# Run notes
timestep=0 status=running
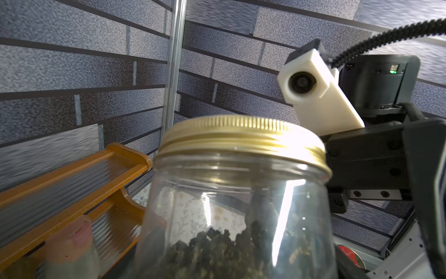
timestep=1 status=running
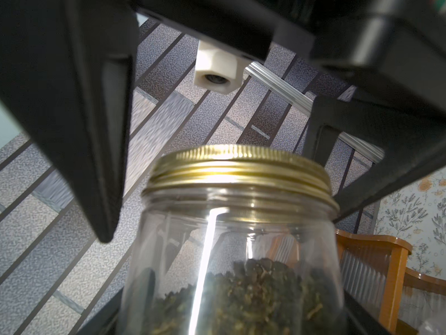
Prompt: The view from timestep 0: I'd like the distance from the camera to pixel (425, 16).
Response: Pixel (425, 16) sits about 42.3 centimetres away.

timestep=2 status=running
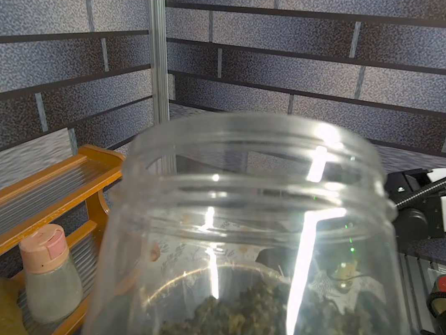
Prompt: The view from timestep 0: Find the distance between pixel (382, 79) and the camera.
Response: 16.6 centimetres from the camera.

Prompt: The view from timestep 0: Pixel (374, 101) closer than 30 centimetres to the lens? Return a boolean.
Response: True

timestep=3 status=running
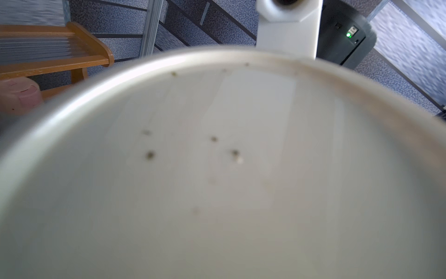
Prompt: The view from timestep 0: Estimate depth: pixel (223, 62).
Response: The depth is 62.9 centimetres.

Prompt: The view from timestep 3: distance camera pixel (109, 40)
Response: The depth is 55.8 centimetres.

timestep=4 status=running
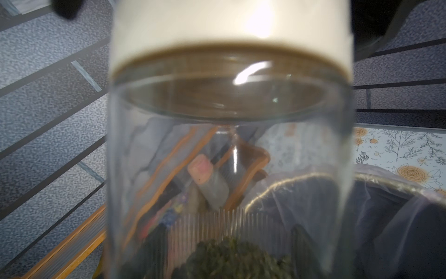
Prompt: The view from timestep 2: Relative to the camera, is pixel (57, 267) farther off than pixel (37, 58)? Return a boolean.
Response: False

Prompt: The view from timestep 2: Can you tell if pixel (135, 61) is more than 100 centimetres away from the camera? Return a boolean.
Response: False

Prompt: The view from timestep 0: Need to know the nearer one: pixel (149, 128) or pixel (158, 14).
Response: Pixel (158, 14) sits closer.

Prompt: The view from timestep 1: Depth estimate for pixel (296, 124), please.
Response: It's 64.3 centimetres away.

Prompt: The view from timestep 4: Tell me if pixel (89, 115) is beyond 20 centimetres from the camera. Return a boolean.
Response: True

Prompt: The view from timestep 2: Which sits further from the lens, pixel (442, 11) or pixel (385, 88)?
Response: Pixel (385, 88) is further.

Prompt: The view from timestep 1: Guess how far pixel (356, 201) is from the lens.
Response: 8.3 centimetres or so.

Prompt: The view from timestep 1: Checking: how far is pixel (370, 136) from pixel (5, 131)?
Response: About 72.1 centimetres, straight-line.

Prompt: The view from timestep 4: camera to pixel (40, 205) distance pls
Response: Depth: 35.0 centimetres.

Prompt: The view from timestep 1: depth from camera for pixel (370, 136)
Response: It's about 8.2 centimetres away.

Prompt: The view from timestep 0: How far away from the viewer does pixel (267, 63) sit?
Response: 58.0 centimetres from the camera.

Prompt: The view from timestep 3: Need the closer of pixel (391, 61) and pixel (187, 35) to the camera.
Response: Pixel (391, 61) sits closer.

